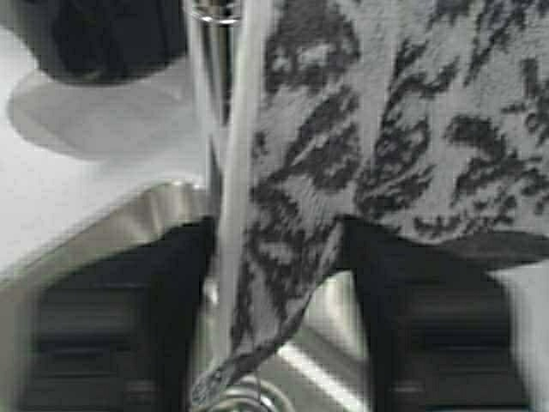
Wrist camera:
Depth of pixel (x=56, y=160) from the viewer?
48.0 centimeters
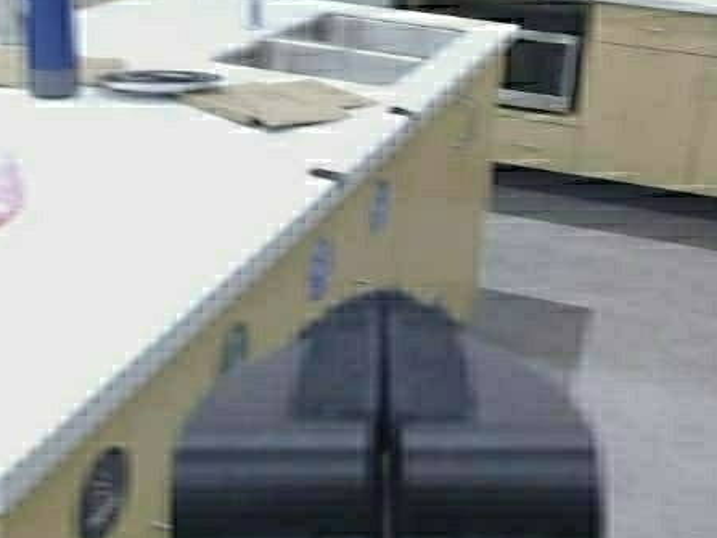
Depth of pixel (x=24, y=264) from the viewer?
112.1 centimeters
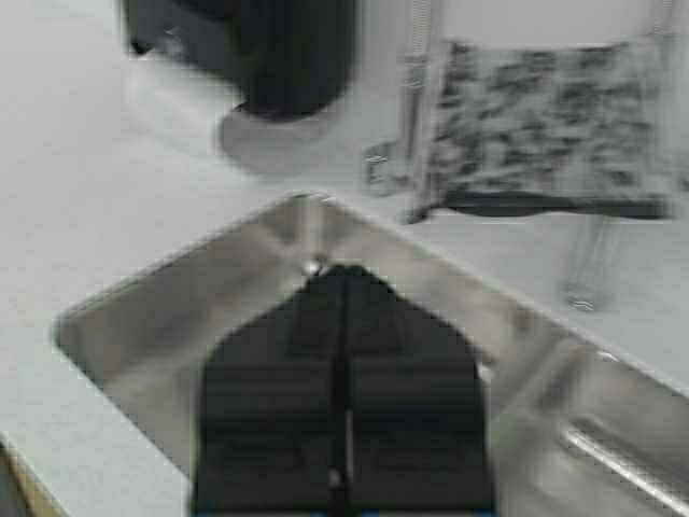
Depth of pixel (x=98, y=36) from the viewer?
116.3 centimeters
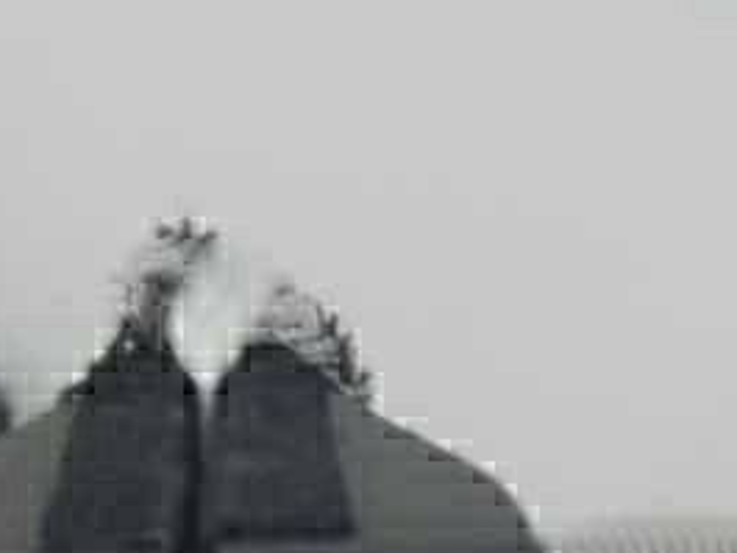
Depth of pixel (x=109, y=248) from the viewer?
50.4 centimeters
